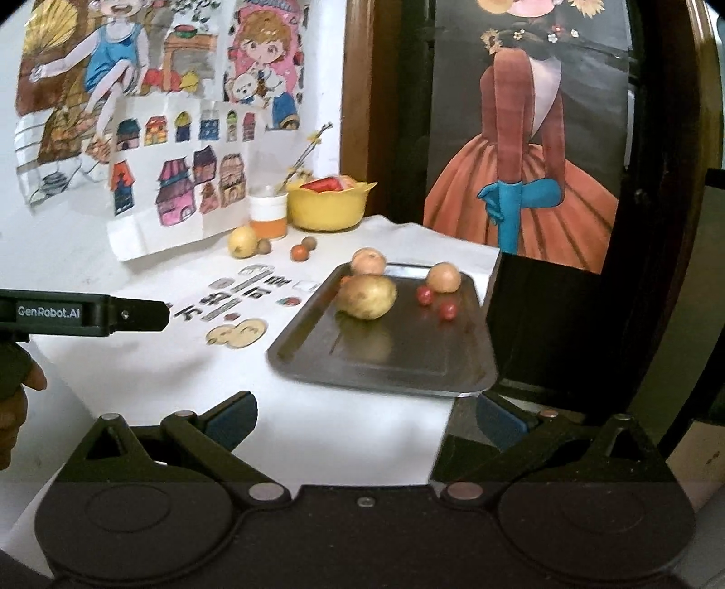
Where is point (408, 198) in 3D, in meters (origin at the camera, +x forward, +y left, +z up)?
(1.019, -0.134, 0.358)

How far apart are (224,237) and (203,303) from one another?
0.848ft

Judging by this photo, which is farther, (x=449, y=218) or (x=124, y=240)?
(x=449, y=218)

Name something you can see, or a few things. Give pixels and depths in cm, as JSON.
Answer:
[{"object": "white sheet", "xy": [317, 431], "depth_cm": 24.5}, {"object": "yellow fruit", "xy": [244, 241], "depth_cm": 55.0}, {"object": "yellow bowl", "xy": [329, 209], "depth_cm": 67.7}, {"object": "dark tray", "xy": [385, 358], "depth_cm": 32.7}, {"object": "jar", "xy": [268, 213], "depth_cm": 63.7}]

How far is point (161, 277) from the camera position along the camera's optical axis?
484 millimetres

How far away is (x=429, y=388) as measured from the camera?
0.271 meters

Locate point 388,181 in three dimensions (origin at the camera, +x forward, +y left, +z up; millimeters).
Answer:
(951, -67, 389)

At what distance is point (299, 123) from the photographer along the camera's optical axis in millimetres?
731

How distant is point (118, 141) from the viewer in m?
0.353

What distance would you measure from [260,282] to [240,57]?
465mm

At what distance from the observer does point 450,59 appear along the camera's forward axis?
767mm

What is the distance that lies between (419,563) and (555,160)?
103.7 cm

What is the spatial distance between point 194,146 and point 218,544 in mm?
604

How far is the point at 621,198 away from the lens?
74.8cm

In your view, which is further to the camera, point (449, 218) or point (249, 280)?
point (449, 218)

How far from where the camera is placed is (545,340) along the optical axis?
1036mm

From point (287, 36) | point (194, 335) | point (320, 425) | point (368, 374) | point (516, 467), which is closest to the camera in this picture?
point (516, 467)

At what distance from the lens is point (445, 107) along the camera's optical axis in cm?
84.5
